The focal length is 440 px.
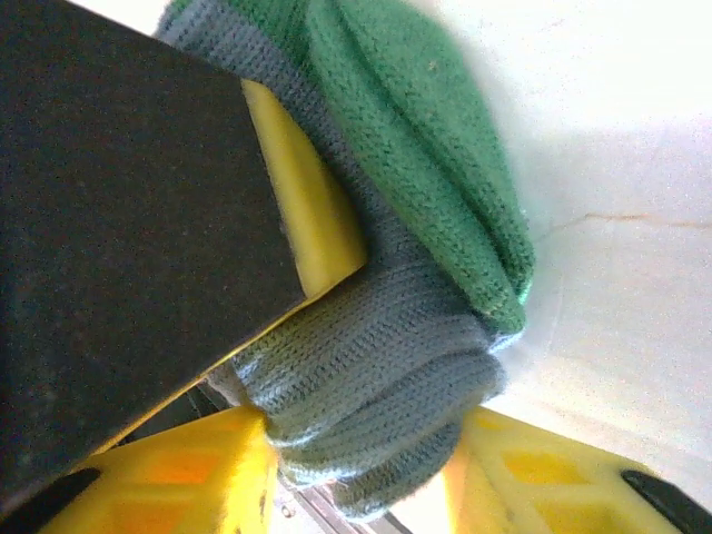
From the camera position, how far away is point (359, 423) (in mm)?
73

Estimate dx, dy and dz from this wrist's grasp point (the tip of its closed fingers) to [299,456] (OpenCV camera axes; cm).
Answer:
(-1.1, 0.0, -1.7)

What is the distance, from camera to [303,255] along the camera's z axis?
0.229 ft

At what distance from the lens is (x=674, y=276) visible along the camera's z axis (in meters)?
0.06

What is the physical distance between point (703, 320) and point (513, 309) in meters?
0.03

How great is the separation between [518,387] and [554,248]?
3.6 cm

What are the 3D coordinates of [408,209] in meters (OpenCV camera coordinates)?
(0.010, -0.010, 0.076)

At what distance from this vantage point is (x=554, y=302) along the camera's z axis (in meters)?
0.08

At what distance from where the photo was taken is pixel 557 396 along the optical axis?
88 mm

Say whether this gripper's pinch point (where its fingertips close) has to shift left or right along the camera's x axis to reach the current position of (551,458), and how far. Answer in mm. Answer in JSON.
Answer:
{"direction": "right", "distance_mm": 31}

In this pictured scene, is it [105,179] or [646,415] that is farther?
[646,415]

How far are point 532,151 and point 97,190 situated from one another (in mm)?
63

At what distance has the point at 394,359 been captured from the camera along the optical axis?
0.240 ft

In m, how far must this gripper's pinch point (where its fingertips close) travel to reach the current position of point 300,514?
0.26

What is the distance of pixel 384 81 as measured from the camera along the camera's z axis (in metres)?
0.07

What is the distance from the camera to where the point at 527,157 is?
72 millimetres

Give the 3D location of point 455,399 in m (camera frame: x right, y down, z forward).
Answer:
(0.017, 0.022, 0.074)

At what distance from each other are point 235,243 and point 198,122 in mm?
19

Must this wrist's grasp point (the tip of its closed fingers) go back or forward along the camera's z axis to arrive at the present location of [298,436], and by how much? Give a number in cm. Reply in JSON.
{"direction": "back", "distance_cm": 2.0}

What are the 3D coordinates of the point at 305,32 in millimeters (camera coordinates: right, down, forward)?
(-9, -42, 78)

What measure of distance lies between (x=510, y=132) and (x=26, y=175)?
0.07 m

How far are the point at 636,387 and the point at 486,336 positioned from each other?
0.03 meters

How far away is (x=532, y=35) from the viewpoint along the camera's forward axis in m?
0.06

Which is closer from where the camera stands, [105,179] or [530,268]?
[105,179]
